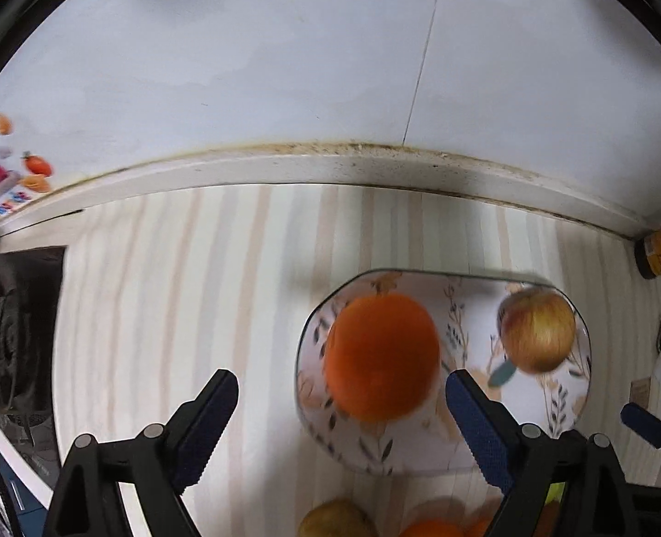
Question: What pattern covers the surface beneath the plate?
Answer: Pale beige and grey stripes.

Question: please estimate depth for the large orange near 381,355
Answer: 14.4 cm

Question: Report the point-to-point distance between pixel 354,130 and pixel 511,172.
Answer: 15.3 cm

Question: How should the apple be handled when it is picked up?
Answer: It should be grasped gently around its sides to avoid bruising it.

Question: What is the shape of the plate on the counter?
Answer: The plate is roughly rectangular with rounded corners.

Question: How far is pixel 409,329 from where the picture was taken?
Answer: 15.0 cm

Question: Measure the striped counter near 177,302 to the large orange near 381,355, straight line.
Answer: 20.2 cm

